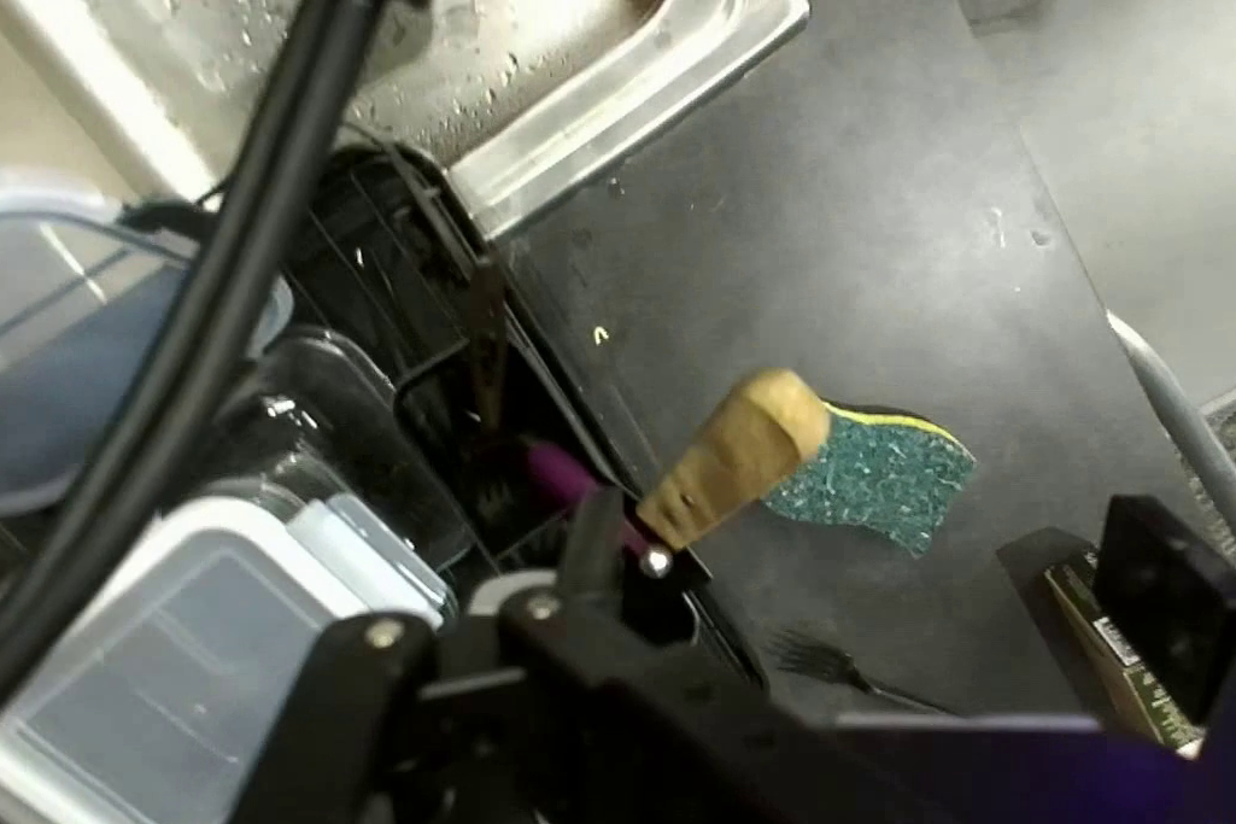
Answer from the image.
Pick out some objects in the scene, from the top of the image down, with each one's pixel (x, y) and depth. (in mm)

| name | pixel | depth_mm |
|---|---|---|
| clear plastic container | [314, 420] | 413 |
| green sponge | [895, 474] | 493 |
| black fork | [797, 652] | 569 |

